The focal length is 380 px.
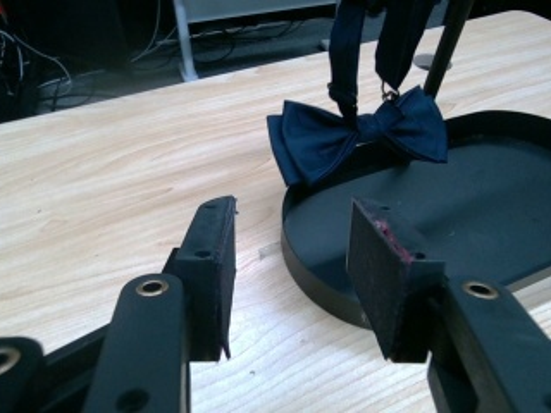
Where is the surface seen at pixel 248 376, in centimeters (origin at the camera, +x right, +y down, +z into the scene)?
(-1.7, 10.4, 22.7)

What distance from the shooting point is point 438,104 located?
1.410 ft

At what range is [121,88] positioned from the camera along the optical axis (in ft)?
5.247

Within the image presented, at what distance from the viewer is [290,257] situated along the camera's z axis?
10.41 inches

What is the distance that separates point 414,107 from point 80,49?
163.2 centimetres

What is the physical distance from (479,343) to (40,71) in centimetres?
191.7

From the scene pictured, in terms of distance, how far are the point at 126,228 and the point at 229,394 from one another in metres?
0.157

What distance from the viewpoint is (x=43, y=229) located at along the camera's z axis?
11.72 inches

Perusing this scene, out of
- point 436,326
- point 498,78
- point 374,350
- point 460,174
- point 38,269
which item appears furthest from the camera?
point 498,78

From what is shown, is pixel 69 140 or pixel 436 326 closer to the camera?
pixel 436 326

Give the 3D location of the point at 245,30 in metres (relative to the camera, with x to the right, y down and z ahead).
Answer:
(-0.162, -0.933, 1.966)

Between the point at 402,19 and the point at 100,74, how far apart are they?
5.842 feet

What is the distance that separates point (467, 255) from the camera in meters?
0.287

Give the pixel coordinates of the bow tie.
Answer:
(357,131)

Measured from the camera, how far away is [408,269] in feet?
0.237

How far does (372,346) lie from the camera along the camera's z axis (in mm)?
242

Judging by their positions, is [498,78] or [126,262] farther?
[498,78]

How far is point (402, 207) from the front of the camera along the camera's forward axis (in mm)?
318
